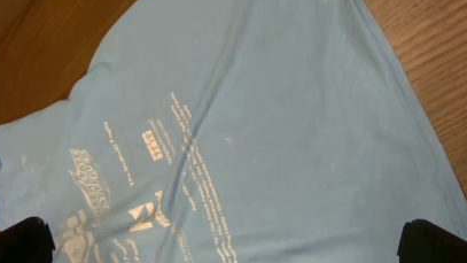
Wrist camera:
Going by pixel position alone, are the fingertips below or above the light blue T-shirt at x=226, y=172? below
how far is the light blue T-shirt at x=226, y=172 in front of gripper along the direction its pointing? 0.295 m
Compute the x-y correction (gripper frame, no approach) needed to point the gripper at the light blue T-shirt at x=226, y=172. left by 0.001 m, down by 0.188 m
